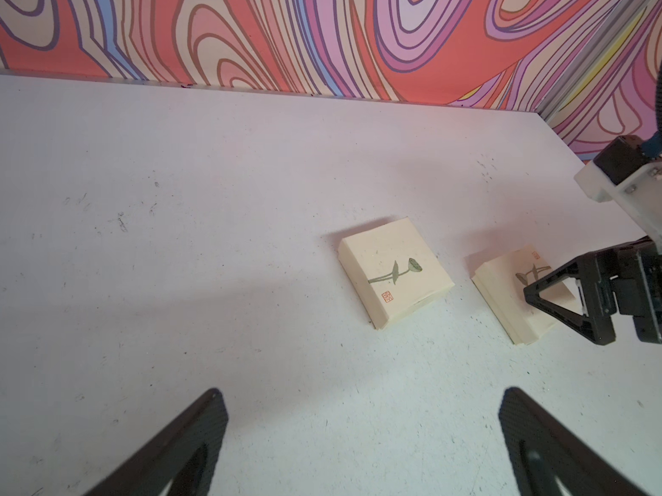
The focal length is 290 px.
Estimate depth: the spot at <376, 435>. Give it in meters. I'd say 0.229 m.
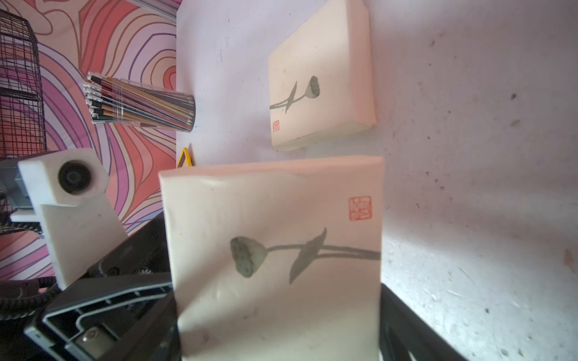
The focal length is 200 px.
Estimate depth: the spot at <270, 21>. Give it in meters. I'd say 0.251 m.
